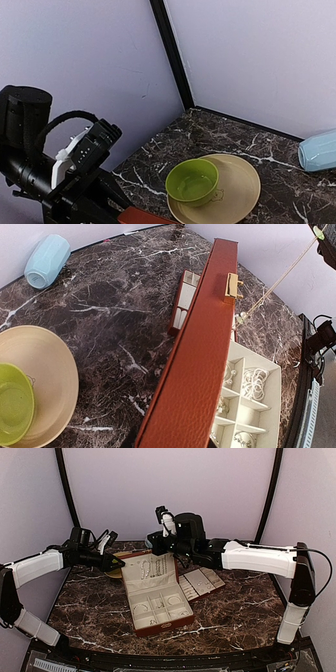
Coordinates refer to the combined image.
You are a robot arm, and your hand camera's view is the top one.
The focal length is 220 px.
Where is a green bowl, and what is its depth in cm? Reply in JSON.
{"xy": [192, 181], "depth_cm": 48.6}
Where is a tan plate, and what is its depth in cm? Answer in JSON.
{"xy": [242, 194], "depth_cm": 43.7}
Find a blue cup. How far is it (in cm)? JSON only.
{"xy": [325, 149], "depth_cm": 38.8}
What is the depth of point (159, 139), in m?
0.674
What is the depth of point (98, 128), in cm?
18.2
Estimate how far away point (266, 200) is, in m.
0.419
